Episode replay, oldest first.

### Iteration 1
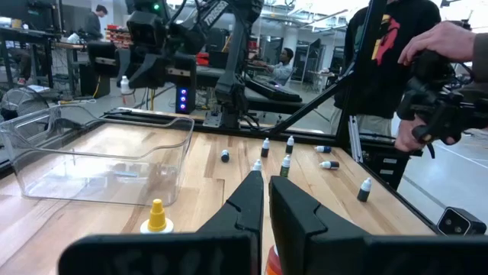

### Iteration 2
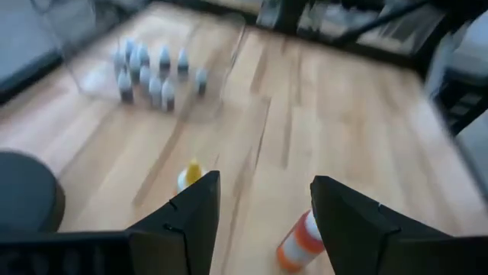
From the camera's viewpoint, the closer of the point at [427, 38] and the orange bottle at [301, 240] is the orange bottle at [301, 240].
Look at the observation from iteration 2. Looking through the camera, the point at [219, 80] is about 0.449 metres away.
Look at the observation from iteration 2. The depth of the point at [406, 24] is 0.657 metres.
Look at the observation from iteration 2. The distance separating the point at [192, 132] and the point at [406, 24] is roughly 0.662 metres.
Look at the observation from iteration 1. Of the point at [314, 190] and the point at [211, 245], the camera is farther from the point at [314, 190].
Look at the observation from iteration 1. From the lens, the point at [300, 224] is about 0.065 metres away.
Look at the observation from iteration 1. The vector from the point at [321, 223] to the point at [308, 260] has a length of 0.010 metres.
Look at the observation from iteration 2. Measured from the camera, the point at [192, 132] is 0.361 metres away.
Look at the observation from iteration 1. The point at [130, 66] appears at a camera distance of 0.367 metres.
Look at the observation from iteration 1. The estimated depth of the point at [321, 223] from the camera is 0.063 metres.
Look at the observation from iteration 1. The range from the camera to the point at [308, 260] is 0.058 metres.
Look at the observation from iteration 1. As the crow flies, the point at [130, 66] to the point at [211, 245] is 0.393 metres.
